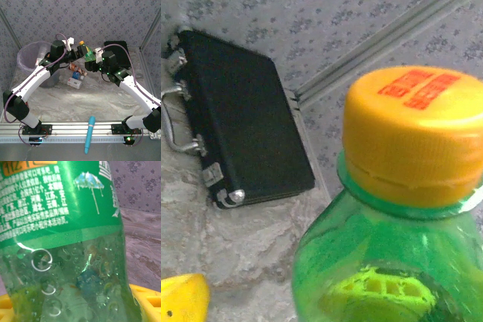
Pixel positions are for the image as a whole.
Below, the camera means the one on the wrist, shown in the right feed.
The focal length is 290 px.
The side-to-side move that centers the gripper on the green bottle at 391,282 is 1.2 cm right.
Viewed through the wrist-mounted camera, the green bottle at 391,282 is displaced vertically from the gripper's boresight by 1.2 cm up.
